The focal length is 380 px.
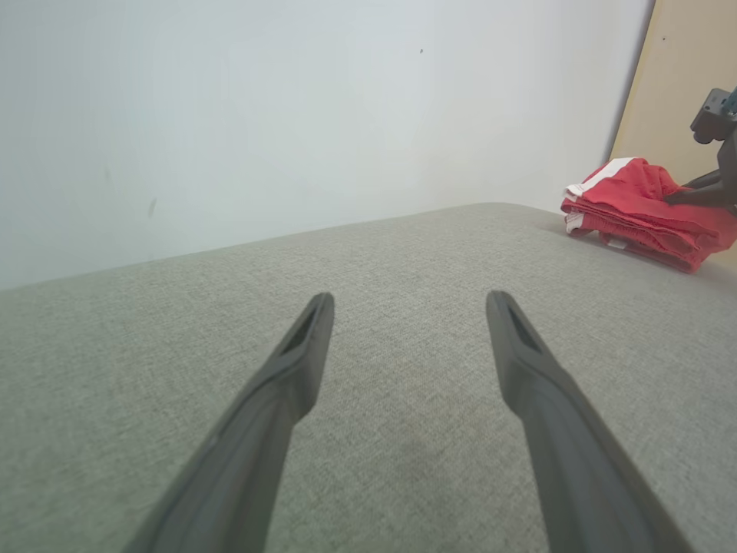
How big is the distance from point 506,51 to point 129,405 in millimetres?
832

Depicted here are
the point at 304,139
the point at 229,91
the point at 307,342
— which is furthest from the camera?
the point at 304,139

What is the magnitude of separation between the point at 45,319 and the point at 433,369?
0.19 metres

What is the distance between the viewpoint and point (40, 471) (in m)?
0.11

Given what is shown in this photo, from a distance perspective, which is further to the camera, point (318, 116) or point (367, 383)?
point (318, 116)

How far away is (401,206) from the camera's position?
681mm

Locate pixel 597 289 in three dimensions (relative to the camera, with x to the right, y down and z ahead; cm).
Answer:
(17.6, 1.0, 26.9)

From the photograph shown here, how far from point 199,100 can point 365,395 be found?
41.0 cm

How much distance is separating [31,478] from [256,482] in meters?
0.10

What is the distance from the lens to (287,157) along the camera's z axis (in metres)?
0.51

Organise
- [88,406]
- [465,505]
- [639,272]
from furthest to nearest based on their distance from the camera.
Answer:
[639,272]
[88,406]
[465,505]

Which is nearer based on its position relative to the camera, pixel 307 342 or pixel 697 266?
pixel 307 342

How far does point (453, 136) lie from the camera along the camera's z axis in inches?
27.64

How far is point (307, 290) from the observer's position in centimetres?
23.0

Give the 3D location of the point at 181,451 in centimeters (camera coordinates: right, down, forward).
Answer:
(-6.1, 5.7, 12.3)

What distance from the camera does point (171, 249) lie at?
1.506ft

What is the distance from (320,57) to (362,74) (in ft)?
0.24

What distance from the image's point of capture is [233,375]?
0.514ft

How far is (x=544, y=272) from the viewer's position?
288 mm

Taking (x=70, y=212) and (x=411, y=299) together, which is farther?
(x=70, y=212)

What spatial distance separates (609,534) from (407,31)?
660mm

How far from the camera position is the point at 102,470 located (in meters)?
0.12

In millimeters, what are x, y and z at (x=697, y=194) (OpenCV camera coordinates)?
(314, -80, 322)
